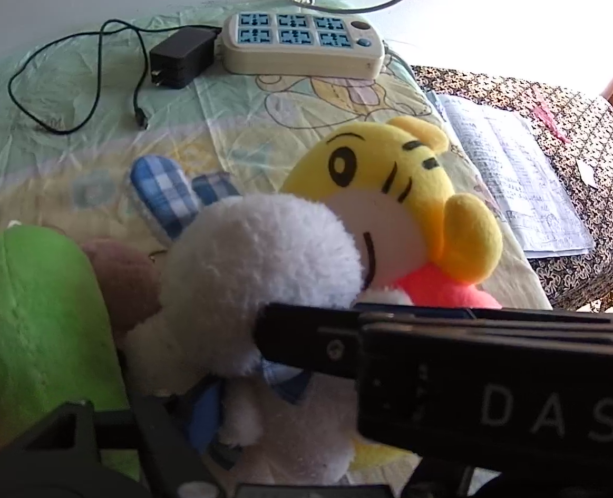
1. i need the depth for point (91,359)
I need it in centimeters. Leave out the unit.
12.9
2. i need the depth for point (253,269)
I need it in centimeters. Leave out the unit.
12.2
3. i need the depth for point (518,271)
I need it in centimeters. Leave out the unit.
29.1
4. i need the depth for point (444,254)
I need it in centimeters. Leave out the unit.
17.5
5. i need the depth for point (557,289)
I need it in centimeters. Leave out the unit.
44.8
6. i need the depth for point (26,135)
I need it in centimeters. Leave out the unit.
29.8
